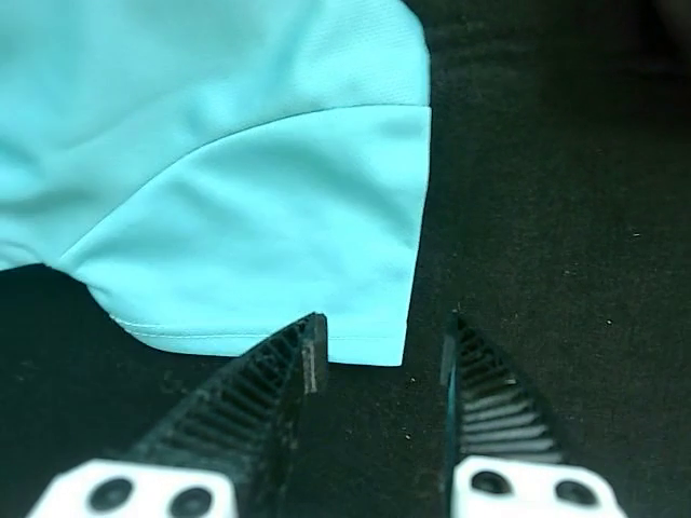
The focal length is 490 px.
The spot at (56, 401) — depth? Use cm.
~20.9 centimeters
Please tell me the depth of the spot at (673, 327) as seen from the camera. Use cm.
~19.7 centimeters
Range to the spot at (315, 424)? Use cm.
~20.8 centimeters
